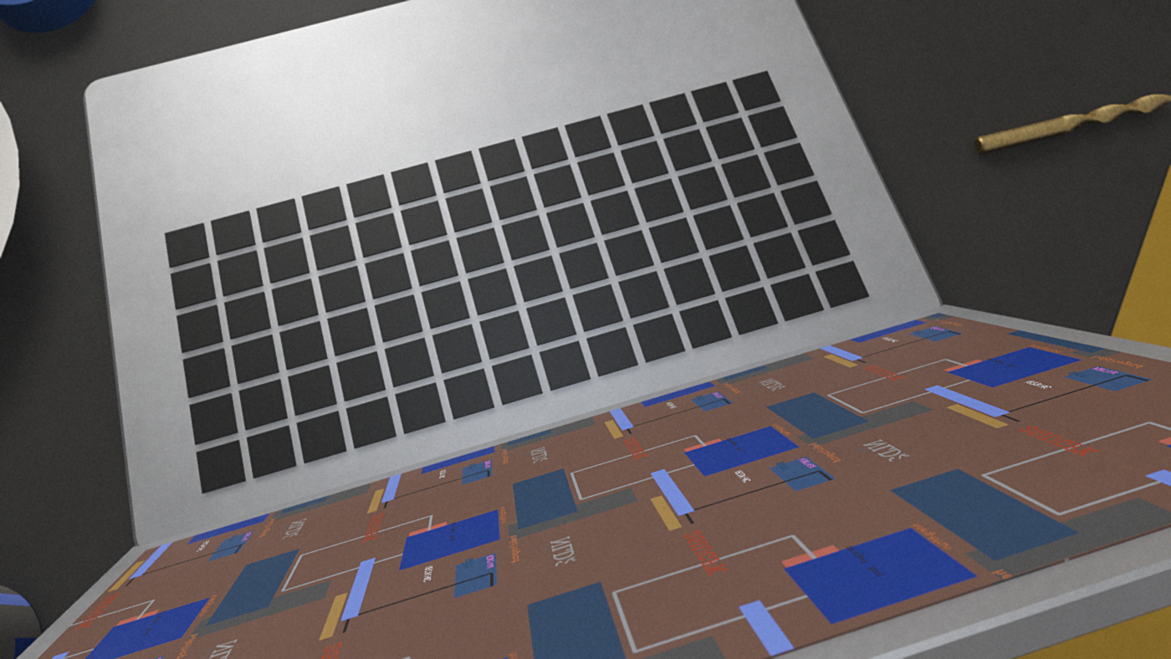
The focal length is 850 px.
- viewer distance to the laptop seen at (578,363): 32.7cm
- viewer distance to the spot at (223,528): 29.9cm
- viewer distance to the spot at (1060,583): 13.8cm
